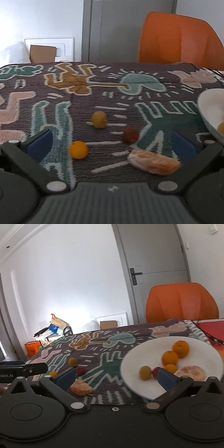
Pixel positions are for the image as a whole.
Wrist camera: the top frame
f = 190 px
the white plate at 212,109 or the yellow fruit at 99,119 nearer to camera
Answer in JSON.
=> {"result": "yellow fruit"}
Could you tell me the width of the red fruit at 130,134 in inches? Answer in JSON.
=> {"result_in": 1.0}
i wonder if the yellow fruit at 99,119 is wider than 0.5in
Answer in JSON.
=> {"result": true}
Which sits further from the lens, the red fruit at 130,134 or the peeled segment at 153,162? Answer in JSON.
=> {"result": "red fruit"}
